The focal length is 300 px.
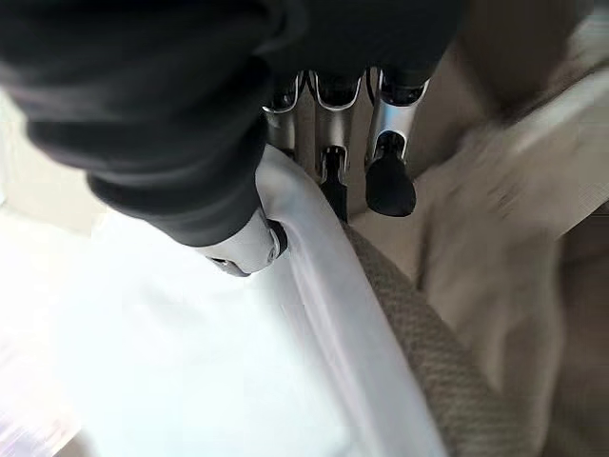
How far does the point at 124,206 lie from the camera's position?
65 mm

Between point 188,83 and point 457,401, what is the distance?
0.108 metres

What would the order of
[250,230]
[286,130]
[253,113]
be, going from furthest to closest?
[286,130], [250,230], [253,113]

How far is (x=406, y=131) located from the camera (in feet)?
0.437

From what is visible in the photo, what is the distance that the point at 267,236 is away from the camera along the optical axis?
0.096 meters

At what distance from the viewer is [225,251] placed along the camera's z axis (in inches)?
3.42

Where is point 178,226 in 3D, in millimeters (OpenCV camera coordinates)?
(-27, -4, 73)

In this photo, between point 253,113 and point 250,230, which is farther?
point 250,230

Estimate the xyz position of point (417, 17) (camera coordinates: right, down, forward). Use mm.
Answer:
(27, -48, 64)

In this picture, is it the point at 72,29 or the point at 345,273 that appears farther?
the point at 345,273

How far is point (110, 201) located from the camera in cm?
6.4

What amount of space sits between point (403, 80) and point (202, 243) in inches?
3.55

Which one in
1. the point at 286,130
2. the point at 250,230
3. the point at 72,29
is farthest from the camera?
the point at 286,130

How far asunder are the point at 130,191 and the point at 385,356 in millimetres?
85

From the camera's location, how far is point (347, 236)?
4.29 inches

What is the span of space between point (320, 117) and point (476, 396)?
0.126m

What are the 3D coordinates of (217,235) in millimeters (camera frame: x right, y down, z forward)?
(-19, -2, 80)

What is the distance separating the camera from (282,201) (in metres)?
0.105

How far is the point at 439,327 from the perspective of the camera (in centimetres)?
10.3

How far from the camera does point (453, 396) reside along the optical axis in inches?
3.60

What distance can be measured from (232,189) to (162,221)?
0.059ft
